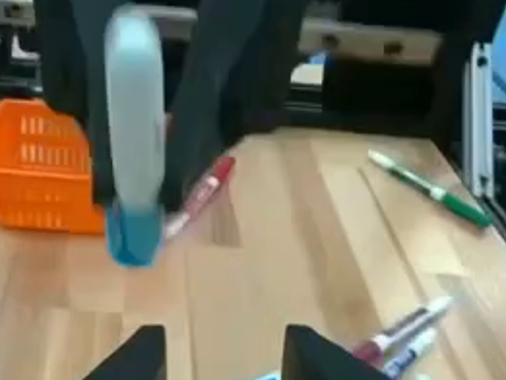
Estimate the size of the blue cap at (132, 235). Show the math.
Physical size ≈ 1.4 cm
Endpoints: (107, 235), (161, 235)
Size in the image = 161 − 107 = 54 px
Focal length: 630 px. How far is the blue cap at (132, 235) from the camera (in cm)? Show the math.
Depth = focal length × physical size ÷ size in the image = 630 × 1.4 ÷ 54 = 16.3 cm
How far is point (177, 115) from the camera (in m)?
0.153
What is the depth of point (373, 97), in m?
0.211
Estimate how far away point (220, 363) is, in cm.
38.6
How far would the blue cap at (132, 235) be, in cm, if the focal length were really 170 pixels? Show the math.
Depth = focal length × physical size ÷ size in the image = 170 × 1.4 ÷ 54 = 4.4 cm
